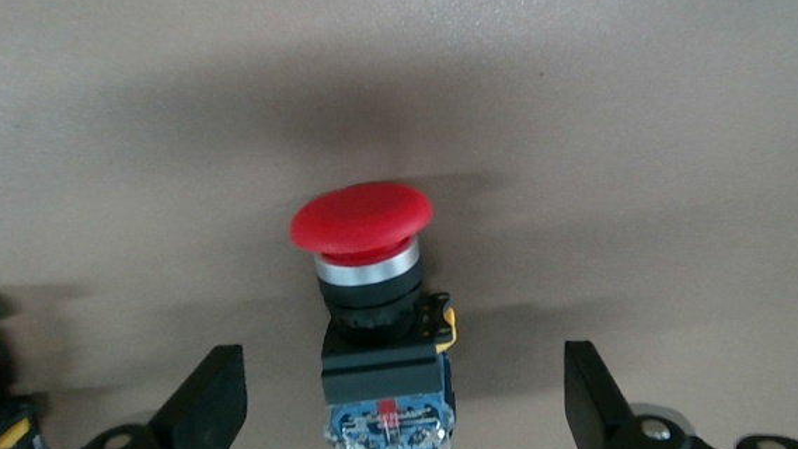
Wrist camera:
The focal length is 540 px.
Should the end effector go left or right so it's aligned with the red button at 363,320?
Left!

